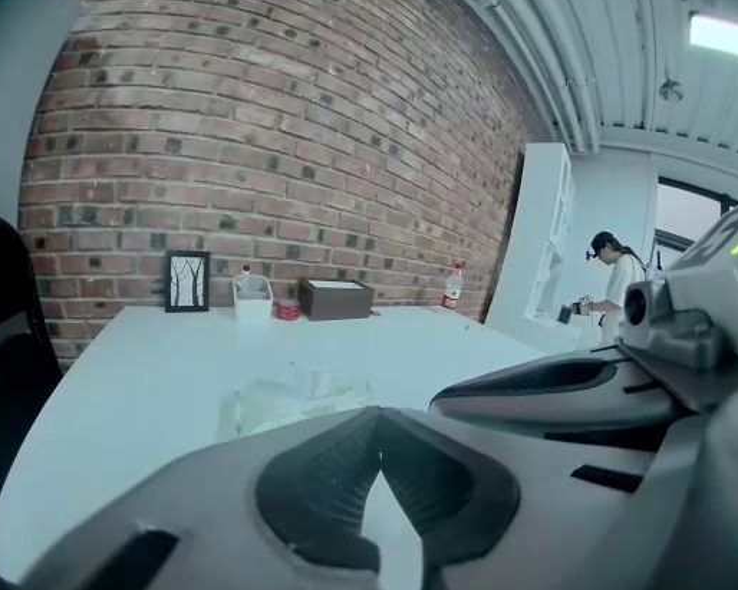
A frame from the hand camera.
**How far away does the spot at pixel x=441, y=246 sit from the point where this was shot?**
96.6 centimeters

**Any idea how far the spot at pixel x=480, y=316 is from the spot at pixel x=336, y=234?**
122.7 centimeters

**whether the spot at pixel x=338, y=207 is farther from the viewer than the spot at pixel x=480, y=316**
nope

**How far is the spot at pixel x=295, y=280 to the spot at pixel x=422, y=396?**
48.3 centimeters

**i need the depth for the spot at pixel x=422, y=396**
35.1 centimeters

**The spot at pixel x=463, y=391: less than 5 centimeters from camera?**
nope

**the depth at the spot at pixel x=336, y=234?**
67.0 centimeters

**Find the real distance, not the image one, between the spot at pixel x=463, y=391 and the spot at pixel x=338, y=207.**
65.0 centimeters

